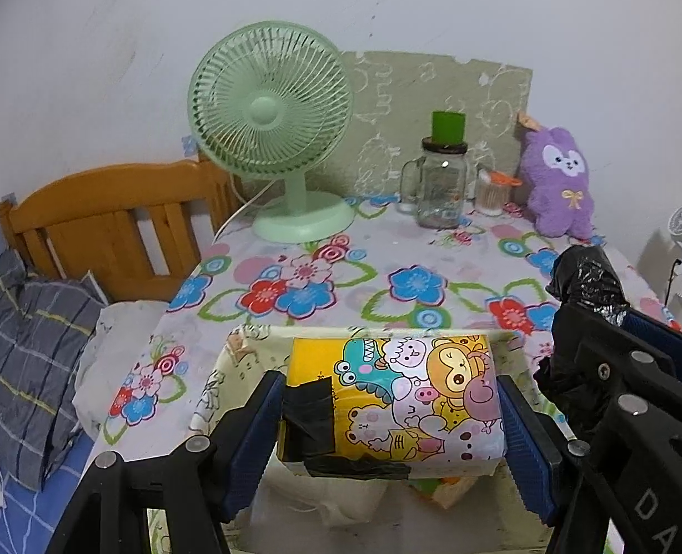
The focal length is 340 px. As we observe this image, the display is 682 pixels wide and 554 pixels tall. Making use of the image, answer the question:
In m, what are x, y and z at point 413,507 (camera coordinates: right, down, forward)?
(0.045, 0.160, 0.194)

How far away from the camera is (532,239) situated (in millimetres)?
502

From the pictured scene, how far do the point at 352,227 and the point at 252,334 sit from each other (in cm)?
35.9

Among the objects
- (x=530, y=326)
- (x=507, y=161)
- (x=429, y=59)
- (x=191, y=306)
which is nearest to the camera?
(x=530, y=326)

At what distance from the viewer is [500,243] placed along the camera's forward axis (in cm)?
49.3

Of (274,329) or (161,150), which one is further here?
(161,150)

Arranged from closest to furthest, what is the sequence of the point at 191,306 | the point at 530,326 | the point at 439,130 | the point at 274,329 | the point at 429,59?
the point at 274,329
the point at 530,326
the point at 191,306
the point at 439,130
the point at 429,59

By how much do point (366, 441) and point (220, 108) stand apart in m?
0.41

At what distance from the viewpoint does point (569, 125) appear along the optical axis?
1.721 feet

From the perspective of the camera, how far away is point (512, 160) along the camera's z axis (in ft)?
1.93

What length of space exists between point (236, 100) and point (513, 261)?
433 mm

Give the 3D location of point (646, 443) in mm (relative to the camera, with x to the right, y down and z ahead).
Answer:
(49, 28, 34)

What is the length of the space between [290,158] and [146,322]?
14.21 inches

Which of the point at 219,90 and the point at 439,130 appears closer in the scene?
the point at 219,90

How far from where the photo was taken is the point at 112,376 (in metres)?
0.41

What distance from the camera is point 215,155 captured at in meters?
0.42

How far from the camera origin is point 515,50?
1.520 ft

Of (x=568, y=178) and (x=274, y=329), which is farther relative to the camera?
(x=568, y=178)

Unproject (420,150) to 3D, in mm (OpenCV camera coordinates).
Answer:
(146, -241, 605)

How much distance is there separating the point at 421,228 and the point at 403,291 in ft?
0.56

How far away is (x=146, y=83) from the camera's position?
1.785 feet

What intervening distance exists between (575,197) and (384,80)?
1.299 feet

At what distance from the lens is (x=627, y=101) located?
1.502 ft
